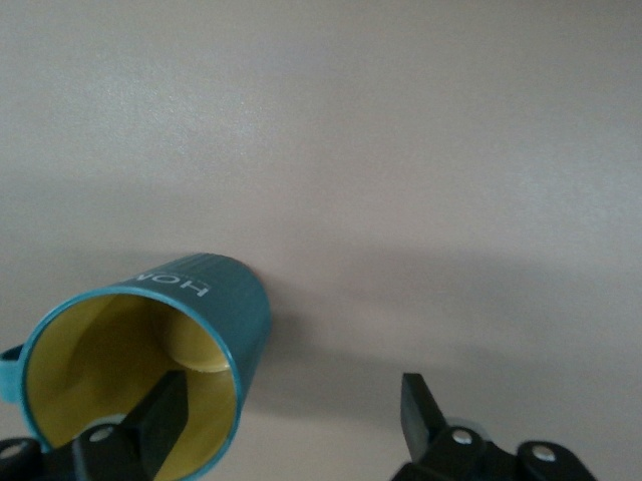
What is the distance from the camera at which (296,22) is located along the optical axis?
0.690 ft

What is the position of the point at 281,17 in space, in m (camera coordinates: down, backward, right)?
(-0.123, -0.210, -0.023)

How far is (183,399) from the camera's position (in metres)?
0.148

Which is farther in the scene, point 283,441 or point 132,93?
point 283,441

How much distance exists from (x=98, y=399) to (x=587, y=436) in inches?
10.90

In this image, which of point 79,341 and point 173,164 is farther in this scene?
point 173,164

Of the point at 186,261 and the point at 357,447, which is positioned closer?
the point at 186,261

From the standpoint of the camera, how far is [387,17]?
0.686ft

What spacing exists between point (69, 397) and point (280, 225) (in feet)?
0.418

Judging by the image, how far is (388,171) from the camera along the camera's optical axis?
22.0 cm

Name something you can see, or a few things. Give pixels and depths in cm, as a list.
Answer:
- cup (150, 360): 22.1 cm

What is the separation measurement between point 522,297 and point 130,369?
0.223 m

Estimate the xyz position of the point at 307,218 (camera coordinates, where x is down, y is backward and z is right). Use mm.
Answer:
(-13, -224, -9)

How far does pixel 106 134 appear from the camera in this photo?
220 millimetres

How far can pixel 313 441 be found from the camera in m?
0.242

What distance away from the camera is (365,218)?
22.4 centimetres

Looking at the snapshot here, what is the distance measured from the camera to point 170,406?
0.442ft

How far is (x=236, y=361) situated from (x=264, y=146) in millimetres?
124
